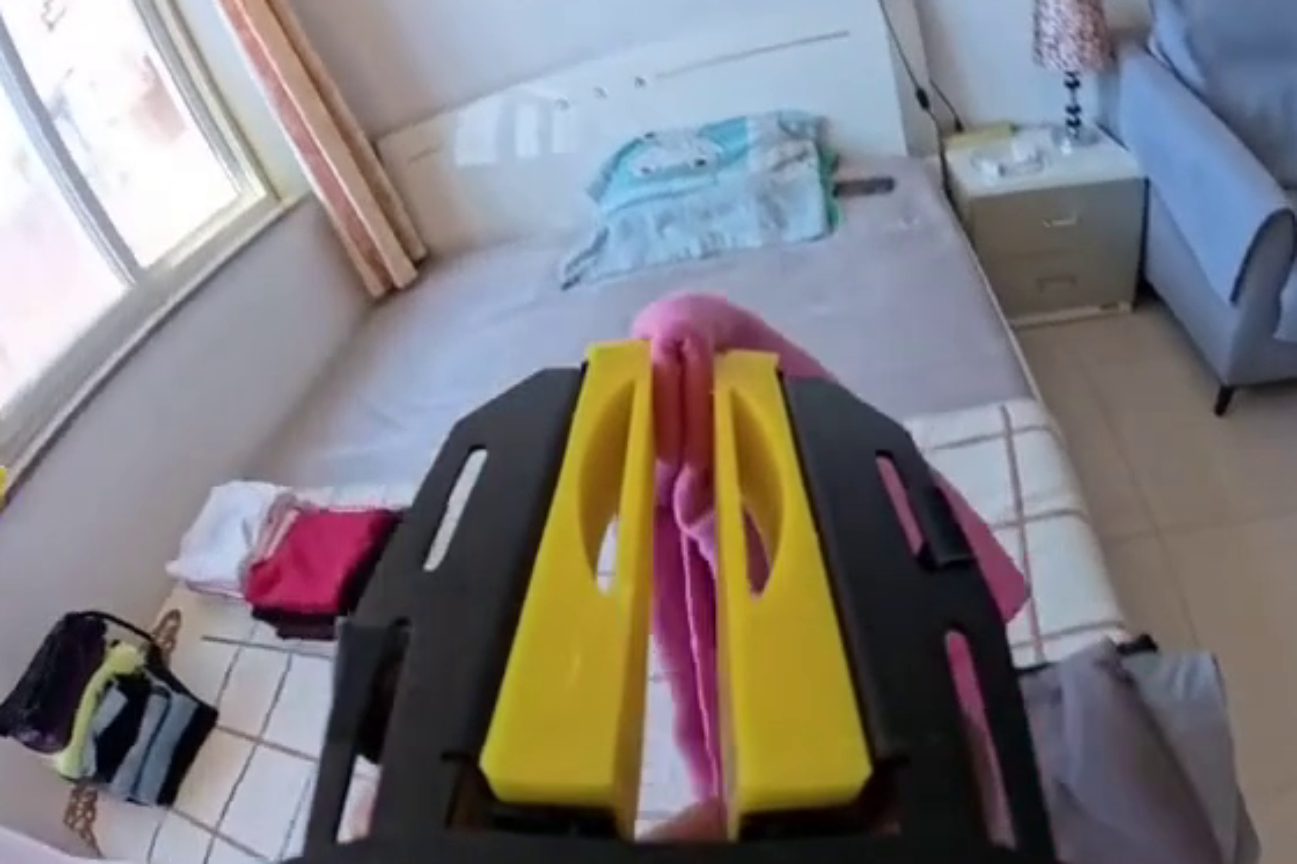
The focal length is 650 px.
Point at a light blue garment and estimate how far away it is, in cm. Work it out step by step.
Location: (733, 184)
Opposite edges: (597, 212), (832, 167)
Size in the image = √((832 - 597)² + (212 - 167)²) = 239 px
Physical size ≈ 73.1 cm
Distance from the camera = focal length × physical size / size in the image = 650 × 73.1 / 239 = 198.8 cm
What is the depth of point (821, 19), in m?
1.846
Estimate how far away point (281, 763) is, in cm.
88.9
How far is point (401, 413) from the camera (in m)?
1.676
